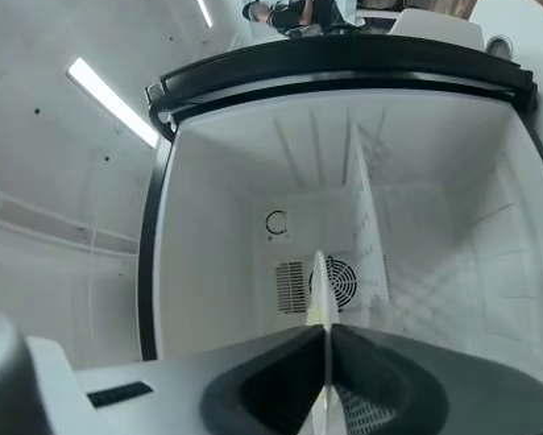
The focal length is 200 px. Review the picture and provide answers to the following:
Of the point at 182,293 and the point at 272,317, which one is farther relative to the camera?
the point at 272,317

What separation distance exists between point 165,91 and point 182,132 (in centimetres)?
4.9

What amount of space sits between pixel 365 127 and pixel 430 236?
0.231 metres

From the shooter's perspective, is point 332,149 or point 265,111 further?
point 332,149

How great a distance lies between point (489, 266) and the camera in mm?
173

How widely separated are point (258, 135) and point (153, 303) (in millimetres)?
201

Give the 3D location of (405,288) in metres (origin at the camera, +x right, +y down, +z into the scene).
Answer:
(0.216, 0.119, 0.264)

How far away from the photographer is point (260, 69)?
175mm

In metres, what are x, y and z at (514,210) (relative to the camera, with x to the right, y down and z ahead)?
(0.291, -0.015, 0.126)

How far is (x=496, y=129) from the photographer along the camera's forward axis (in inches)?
5.40

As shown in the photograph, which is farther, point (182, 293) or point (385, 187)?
point (385, 187)

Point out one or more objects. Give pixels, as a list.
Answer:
- plate (319, 290)

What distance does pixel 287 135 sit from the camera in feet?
0.743

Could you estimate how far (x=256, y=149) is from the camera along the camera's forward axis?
0.832 feet

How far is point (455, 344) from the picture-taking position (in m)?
0.203

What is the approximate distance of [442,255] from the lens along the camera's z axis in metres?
0.254

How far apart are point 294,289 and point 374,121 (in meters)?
0.276

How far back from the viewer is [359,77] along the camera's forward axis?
167 mm
